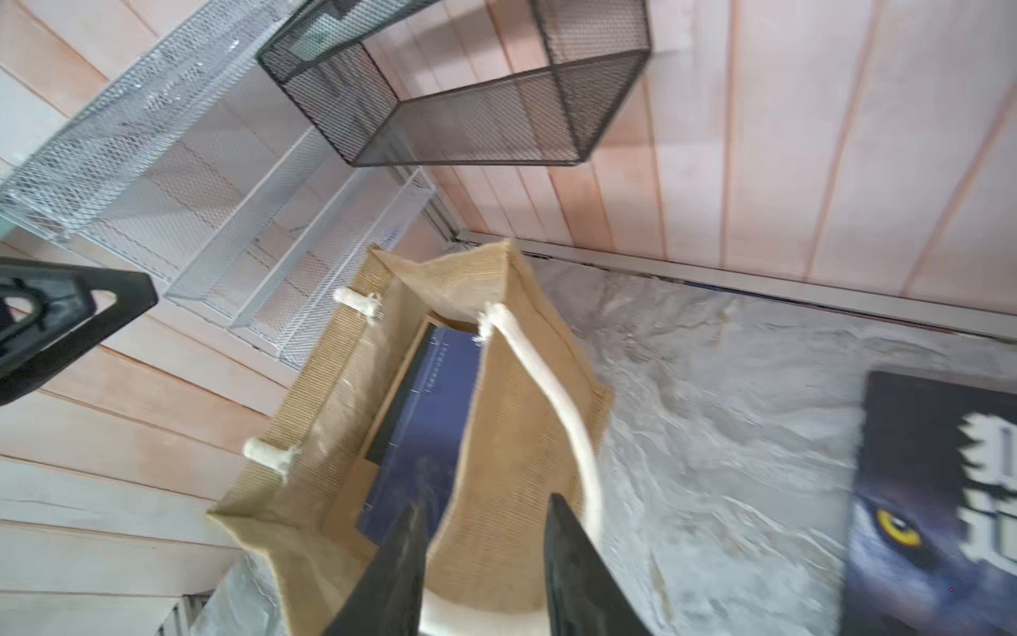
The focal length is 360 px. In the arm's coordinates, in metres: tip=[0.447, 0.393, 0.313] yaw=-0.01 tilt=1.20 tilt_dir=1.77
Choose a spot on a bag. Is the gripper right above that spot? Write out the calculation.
Bag: at (517, 462)
Going straight down, the gripper lands at: (661, 593)
Error right in the image ≈ -0.051 m
Error up in the image ≈ 0.057 m
Image right, in the arm's axes = (cos(yaw), sin(yaw)) = (cos(-0.01), sin(-0.01)) = (1.000, -0.010)
Image up, in the arm's axes = (-sin(yaw), cos(yaw)) = (0.010, 1.000)
Move = error right × image right + error up × image up = -0.051 × (1.000, -0.010) + 0.057 × (0.010, 1.000) = (-0.050, 0.058) m
Target = tip + move = (0.447, 0.393) + (-0.050, 0.058) = (0.397, 0.451) m
Distance to move = √((-0.050)² + 0.058²) = 0.077 m
Lined up (within 0.02 m)? 0.077 ≥ 0.02, so no
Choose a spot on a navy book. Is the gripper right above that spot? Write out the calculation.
Navy book: at (415, 447)
Going straight down, the gripper lands at: (661, 593)
Error right in the image ≈ -0.154 m
Error up in the image ≈ 0.090 m
Image right, in the arm's axes = (cos(yaw), sin(yaw)) = (cos(-0.01), sin(-0.01)) = (1.000, -0.010)
Image up, in the arm's axes = (-sin(yaw), cos(yaw)) = (0.010, 1.000)
Move = error right × image right + error up × image up = -0.154 × (1.000, -0.010) + 0.090 × (0.010, 1.000) = (-0.153, 0.092) m
Target = tip + move = (0.447, 0.393) + (-0.153, 0.092) = (0.294, 0.485) m
Distance to move = √((-0.153)² + 0.092²) = 0.179 m
Lined up (within 0.02 m)? 0.179 ≥ 0.02, so no
